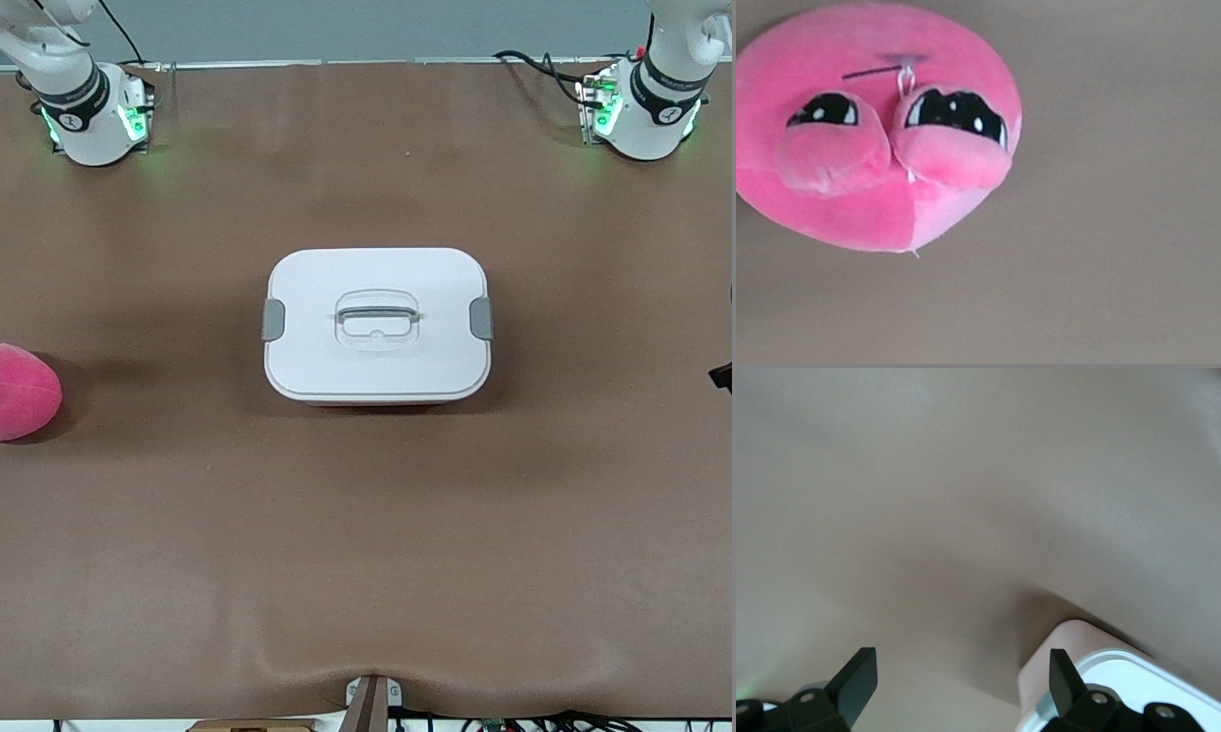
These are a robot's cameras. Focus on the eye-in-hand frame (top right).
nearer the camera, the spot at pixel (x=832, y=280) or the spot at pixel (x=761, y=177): the spot at pixel (x=761, y=177)
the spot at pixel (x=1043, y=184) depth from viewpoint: 492 millimeters
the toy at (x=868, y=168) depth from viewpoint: 254 millimeters
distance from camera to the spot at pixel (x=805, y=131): 256 millimeters
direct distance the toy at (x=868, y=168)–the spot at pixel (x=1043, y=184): 257 millimeters
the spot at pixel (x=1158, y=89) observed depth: 478 millimeters
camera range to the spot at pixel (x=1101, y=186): 502 millimeters
